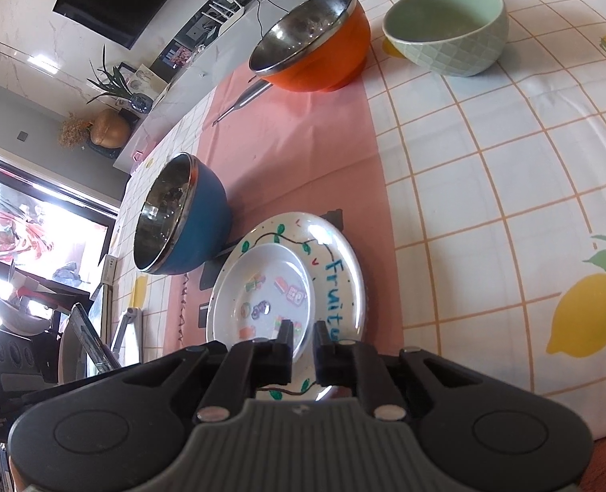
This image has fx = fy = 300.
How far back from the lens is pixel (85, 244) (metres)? I'd say 2.488 metres.
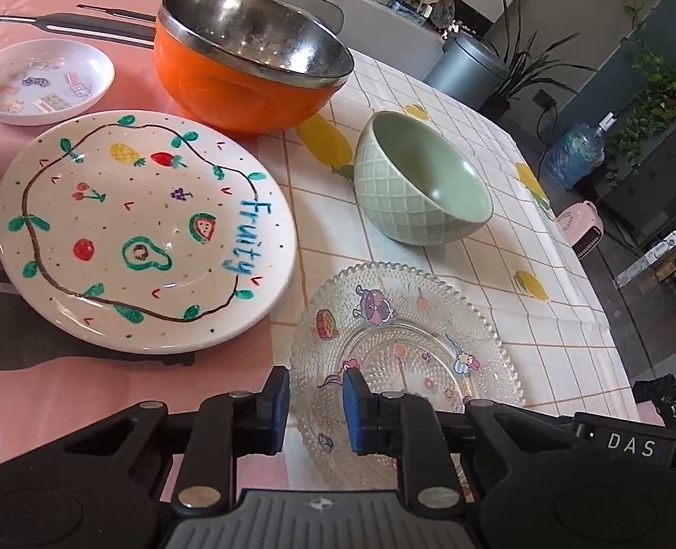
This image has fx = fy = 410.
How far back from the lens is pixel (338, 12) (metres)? I'd say 1.037 metres.
